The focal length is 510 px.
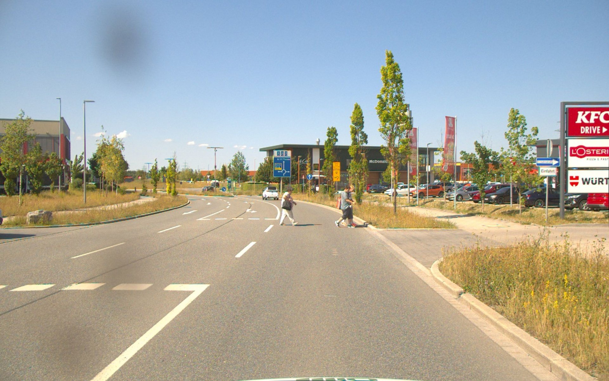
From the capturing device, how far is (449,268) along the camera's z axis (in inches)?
355

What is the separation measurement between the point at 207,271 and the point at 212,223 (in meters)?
12.0

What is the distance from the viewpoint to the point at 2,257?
11.6 metres

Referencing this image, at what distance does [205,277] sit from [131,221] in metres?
16.4

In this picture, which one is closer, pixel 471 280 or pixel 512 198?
pixel 471 280

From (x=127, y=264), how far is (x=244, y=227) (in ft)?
28.4

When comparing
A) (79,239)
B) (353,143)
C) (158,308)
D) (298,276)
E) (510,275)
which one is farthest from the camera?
(353,143)

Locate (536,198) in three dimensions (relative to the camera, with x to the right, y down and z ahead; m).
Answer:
(16.40, 0.78, 37.05)

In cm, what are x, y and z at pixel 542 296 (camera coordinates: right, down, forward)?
(261, 116, 573)

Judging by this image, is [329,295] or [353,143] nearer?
[329,295]

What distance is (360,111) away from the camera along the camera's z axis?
3356cm

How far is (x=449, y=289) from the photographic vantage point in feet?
25.7

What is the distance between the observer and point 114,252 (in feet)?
38.8

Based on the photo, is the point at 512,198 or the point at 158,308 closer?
the point at 158,308

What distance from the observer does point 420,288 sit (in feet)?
25.7

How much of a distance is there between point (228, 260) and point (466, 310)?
17.8 ft

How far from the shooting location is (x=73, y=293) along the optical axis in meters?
7.19

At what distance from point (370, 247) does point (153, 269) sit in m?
5.86

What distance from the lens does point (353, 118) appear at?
33.6 meters

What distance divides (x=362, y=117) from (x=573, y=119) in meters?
15.3

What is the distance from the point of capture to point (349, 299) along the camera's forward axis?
7.01 meters

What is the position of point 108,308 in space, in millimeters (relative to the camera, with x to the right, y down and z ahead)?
(-2459, 1416, 6274)

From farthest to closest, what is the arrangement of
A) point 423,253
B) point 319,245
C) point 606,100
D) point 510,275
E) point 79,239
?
point 606,100, point 79,239, point 319,245, point 423,253, point 510,275
